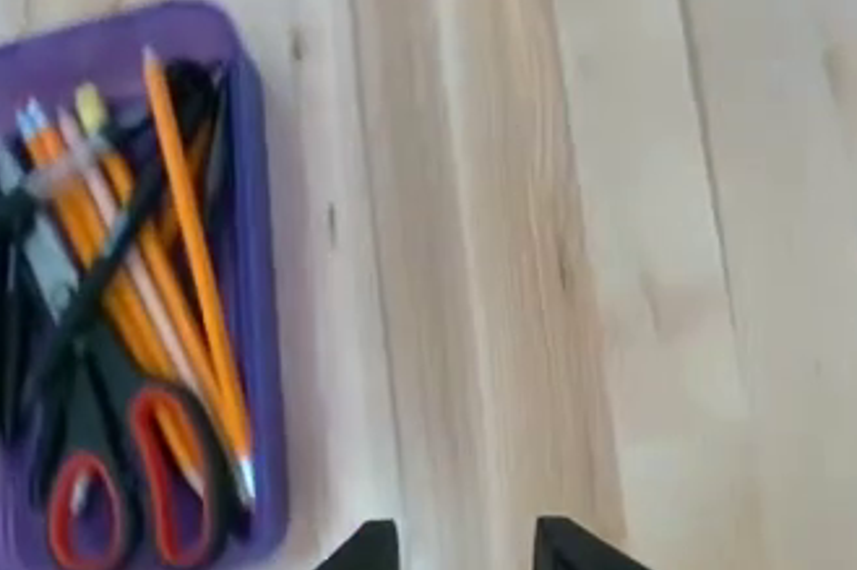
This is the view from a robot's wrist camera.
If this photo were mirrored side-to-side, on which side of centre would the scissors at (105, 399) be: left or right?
Right

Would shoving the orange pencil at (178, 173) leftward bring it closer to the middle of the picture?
No

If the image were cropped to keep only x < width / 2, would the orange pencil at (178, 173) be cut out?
No

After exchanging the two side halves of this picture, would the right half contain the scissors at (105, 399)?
Yes

